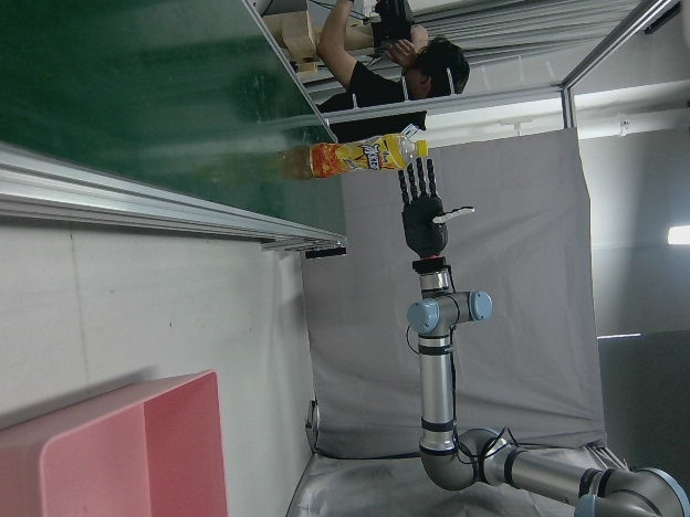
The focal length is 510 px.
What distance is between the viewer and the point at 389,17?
1902 millimetres

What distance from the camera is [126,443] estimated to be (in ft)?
2.022

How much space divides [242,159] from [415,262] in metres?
0.856

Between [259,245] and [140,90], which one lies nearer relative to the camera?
[140,90]

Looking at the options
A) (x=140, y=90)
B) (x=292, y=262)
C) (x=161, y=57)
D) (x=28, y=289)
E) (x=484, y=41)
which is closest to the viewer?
(x=140, y=90)

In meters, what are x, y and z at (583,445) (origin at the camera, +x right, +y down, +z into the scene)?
(0.758, 0.597, 1.622)

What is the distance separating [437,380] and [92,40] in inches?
41.92

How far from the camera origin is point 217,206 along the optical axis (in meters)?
0.443

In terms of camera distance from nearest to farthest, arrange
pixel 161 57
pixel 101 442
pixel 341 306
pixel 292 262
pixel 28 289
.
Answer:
pixel 161 57
pixel 28 289
pixel 101 442
pixel 292 262
pixel 341 306

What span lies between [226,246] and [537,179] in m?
1.064

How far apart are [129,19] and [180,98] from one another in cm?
7.6

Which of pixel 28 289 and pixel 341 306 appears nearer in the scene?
pixel 28 289

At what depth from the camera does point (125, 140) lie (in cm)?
30.4

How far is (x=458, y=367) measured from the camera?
166.2 centimetres

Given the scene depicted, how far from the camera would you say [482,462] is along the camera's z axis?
1232mm

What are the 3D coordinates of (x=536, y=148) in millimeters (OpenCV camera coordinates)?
(609, -350, 1617)

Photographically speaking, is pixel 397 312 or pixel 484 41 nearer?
pixel 397 312

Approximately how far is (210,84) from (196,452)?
17.76 inches

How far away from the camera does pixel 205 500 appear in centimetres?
64.5

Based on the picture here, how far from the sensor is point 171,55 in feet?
1.248

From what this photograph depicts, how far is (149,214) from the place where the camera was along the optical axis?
1.067 feet

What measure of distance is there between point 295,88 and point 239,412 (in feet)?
2.053

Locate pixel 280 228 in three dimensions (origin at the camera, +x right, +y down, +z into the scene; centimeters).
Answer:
(-8.6, -4.0, 67.5)
